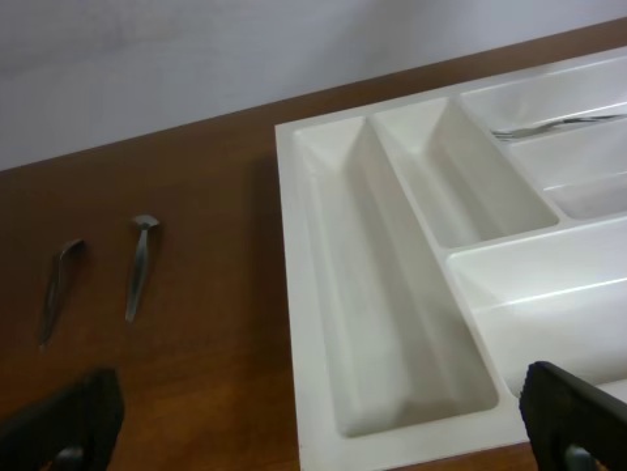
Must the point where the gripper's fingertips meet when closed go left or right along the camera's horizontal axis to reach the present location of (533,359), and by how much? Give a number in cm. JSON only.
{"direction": "right", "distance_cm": 13.0}

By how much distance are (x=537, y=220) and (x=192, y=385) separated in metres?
0.254

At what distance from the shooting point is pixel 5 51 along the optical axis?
0.542 metres

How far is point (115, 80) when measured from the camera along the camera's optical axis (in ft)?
1.892

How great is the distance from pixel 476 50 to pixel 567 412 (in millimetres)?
636

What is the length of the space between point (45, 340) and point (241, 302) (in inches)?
6.29

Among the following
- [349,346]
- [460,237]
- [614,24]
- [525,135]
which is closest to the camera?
[349,346]

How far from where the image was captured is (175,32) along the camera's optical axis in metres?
0.553

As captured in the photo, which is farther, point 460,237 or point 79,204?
point 79,204

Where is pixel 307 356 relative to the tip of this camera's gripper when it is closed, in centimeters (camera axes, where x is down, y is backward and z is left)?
(3.3, -14.0, 0.5)

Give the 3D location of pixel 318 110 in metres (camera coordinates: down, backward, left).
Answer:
(-0.164, -0.557, -0.006)

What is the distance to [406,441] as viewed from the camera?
196 millimetres

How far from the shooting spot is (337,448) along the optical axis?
0.648 ft

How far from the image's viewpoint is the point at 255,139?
1.729ft

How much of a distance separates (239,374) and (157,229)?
20.4 centimetres

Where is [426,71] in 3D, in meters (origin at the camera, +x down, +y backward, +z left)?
(-0.228, -0.583, -0.157)

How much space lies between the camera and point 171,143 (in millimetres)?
567

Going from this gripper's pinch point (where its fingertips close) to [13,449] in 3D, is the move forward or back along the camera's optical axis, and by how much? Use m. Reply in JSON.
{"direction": "back", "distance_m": 0.030}

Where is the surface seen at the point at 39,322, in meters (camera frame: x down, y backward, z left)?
(0.072, -0.354, 0.226)

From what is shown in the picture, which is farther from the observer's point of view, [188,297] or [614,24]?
[614,24]

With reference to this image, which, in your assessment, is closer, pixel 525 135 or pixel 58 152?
pixel 525 135

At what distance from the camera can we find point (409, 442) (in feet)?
0.639

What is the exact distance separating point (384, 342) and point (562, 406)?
0.207 meters

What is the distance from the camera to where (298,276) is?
0.280 metres

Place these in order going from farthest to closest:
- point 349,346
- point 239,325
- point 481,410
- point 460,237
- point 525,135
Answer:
point 525,135 → point 460,237 → point 239,325 → point 349,346 → point 481,410

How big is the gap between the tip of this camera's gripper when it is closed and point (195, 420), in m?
0.194
